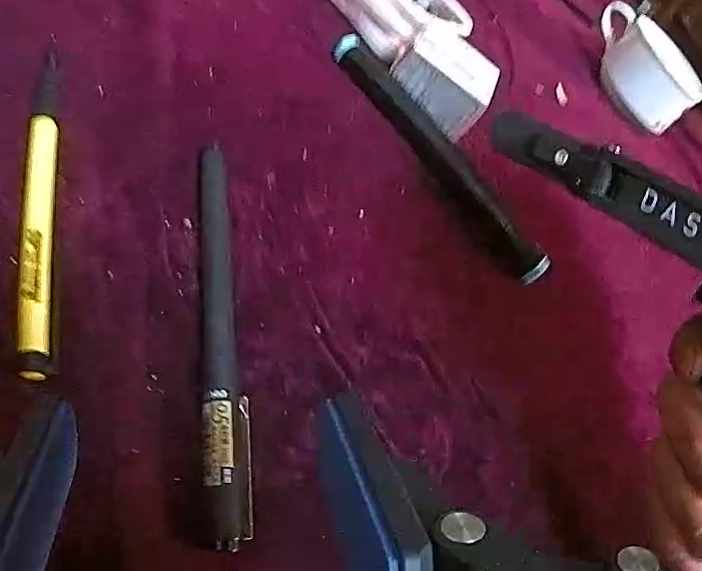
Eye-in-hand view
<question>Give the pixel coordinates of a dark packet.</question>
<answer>can't see any dark packet</answer>
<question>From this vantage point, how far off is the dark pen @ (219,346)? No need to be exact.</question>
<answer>approx. 18 cm</answer>
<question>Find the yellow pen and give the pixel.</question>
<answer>(38,245)</answer>
